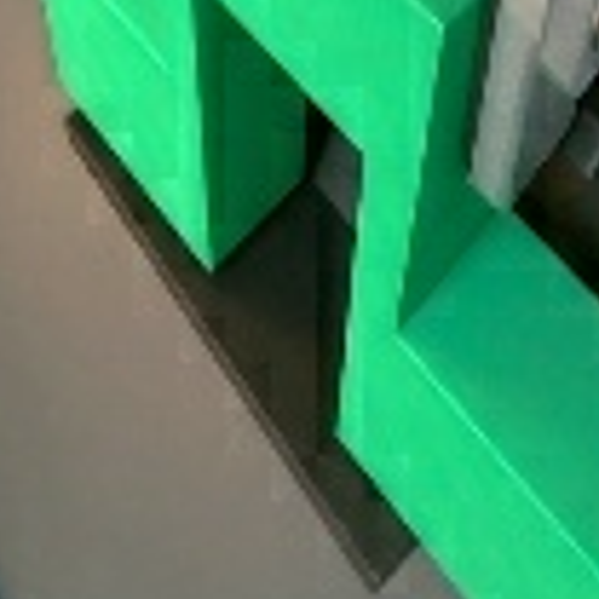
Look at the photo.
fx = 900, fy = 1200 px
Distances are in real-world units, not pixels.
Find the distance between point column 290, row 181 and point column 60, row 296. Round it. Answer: The 3D distance between point column 290, row 181 and point column 60, row 296 comes to 11 centimetres.
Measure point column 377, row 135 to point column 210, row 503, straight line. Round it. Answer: Point column 210, row 503 lies at a distance from point column 377, row 135 of about 15 centimetres.
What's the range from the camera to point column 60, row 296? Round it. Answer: Point column 60, row 296 sits 30 centimetres from the camera.
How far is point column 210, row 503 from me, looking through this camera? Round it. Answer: In camera coordinates, point column 210, row 503 has a depth of 26 centimetres.
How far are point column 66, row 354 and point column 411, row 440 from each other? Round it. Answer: The 3D distance between point column 66, row 354 and point column 411, row 440 comes to 16 centimetres.
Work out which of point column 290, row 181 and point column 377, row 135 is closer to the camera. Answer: In the comparison between point column 290, row 181 and point column 377, row 135, the closer to the camera is point column 377, row 135.
